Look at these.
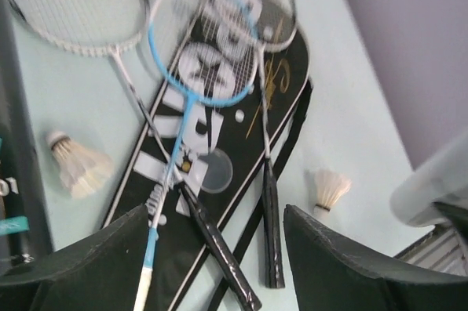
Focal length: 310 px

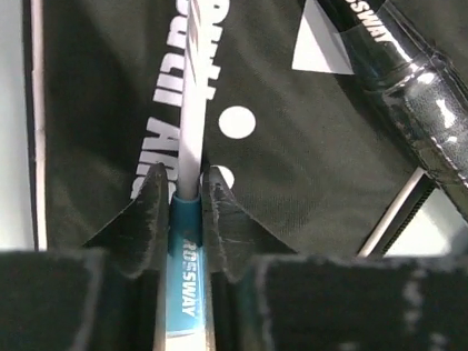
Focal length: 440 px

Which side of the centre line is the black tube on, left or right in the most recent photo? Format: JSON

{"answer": "right"}

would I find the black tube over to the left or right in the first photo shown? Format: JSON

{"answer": "left"}

